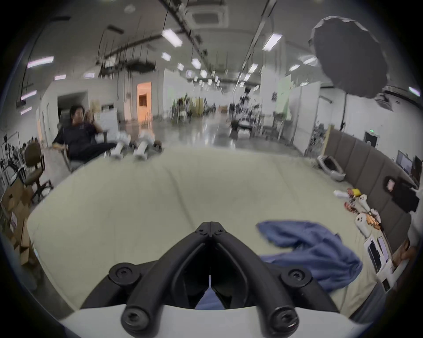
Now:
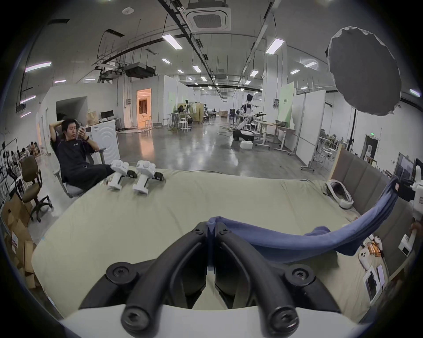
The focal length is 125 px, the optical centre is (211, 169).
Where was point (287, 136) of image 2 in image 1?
[284, 127]
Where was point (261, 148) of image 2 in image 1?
[259, 138]
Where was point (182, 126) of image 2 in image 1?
[181, 118]
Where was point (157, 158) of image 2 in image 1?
hidden
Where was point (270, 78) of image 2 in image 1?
[268, 72]
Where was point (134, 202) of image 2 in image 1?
[134, 164]
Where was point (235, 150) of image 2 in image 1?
[233, 139]
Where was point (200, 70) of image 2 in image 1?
[200, 66]
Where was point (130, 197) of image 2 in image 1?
[130, 161]
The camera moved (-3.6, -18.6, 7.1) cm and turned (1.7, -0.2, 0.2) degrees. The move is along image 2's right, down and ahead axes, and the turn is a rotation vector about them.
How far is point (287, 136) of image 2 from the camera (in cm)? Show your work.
Match in image 1: (284, 127)
Lens distortion: too large to triangulate
Estimated depth ≈ 358.8 cm
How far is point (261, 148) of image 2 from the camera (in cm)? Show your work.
Match in image 1: (259, 138)
Lens distortion: small
With the camera's turn undone = (259, 138) rotated by (-1.7, 0.2, -0.2) degrees = (259, 142)
Shift in y = 142 - 148 = -6 px, too small to triangulate
Estimated depth ≈ 349.6 cm
